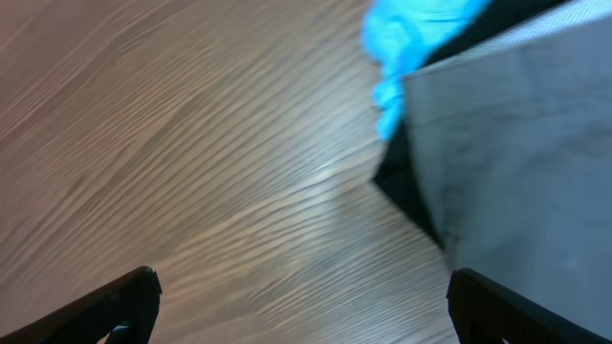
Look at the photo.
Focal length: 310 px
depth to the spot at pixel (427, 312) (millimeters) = 262
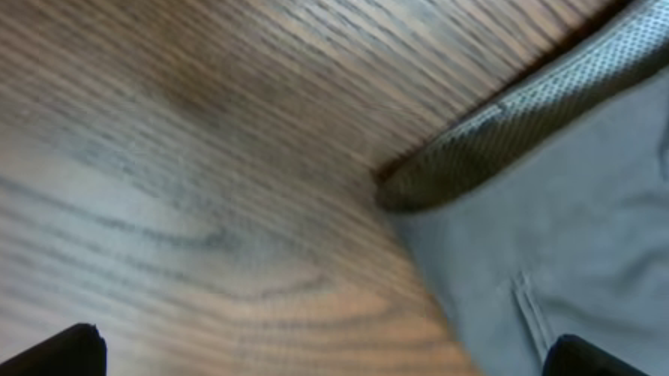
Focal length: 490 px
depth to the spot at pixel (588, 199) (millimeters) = 167
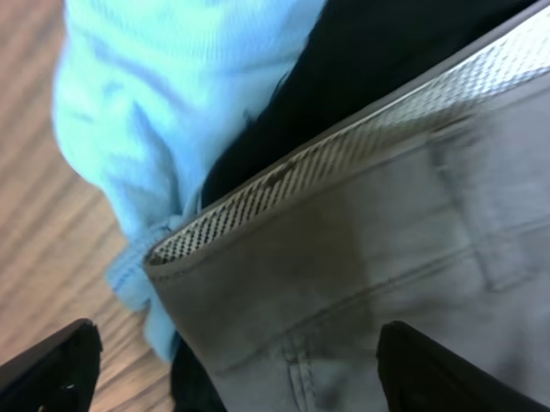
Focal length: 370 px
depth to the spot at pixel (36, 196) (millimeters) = 132
